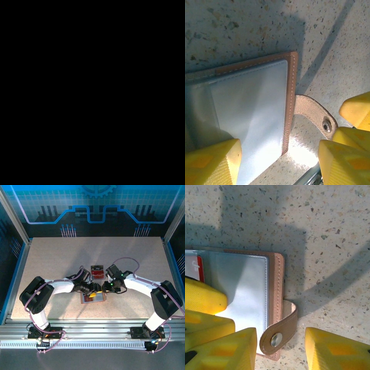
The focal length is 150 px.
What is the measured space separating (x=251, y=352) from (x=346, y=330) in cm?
8.1

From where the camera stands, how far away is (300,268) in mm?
121

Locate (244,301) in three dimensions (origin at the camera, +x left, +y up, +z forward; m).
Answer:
(0.030, -0.022, 0.136)

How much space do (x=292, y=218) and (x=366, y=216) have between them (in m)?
0.050

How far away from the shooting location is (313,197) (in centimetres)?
10.5

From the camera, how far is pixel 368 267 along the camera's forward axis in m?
0.103

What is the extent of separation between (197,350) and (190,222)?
134 mm

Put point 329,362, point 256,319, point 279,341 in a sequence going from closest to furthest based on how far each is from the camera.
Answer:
point 329,362 → point 279,341 → point 256,319

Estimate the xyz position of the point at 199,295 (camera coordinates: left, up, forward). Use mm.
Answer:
(68, -15, 132)

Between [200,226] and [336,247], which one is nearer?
[336,247]

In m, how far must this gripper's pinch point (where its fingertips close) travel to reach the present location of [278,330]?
0.008

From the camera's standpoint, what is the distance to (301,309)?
12.9cm

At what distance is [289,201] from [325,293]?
75mm

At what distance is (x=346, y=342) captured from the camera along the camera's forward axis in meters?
0.069

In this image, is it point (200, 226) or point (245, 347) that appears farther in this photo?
point (200, 226)

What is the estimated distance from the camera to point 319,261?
114 millimetres

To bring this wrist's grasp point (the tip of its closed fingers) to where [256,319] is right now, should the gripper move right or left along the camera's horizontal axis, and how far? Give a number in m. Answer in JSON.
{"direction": "left", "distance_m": 0.021}

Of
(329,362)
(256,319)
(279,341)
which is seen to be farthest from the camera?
(256,319)

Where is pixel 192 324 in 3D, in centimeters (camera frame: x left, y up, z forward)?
(4.2, -2.3, 7.4)

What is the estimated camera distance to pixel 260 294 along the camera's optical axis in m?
0.129

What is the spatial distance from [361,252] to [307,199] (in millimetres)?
53

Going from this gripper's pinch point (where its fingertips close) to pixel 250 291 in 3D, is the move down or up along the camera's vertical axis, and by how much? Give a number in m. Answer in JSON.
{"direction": "up", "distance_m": 0.023}

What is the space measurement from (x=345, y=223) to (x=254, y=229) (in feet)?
0.232

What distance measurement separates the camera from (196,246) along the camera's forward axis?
6.15 inches

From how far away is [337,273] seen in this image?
111 millimetres

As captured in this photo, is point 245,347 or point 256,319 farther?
point 256,319

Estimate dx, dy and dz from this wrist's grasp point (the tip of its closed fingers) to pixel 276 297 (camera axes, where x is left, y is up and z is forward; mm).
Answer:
(3, 19, 34)
